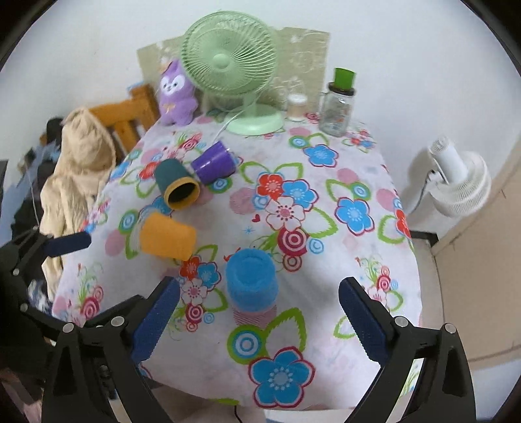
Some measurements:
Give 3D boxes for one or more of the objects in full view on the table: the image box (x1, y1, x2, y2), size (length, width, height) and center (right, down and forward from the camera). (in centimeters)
1. blue cup: [226, 249, 278, 313]; [6.1, 5.3, 7.9]; [-1.0, 9.1, 23.3] cm
2. orange cup: [140, 212, 197, 261]; [7.5, 5.7, 6.5]; [-13.4, 4.8, 27.8] cm

